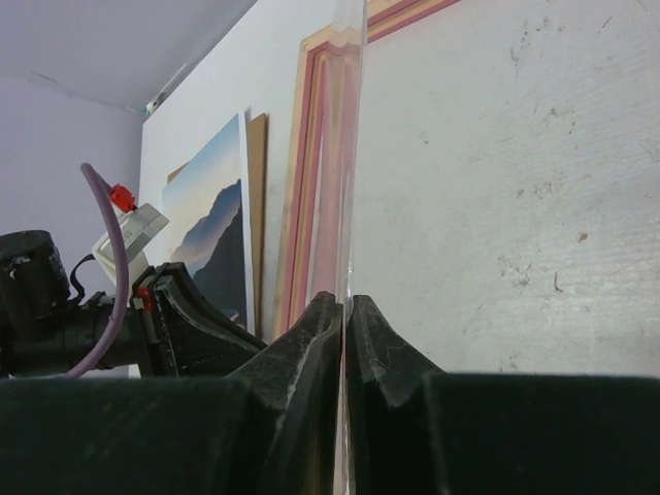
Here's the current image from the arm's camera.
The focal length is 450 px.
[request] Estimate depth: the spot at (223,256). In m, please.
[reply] Around 0.548 metres
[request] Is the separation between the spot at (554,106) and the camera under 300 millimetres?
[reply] Yes
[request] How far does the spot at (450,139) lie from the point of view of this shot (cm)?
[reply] Around 30.3 centimetres
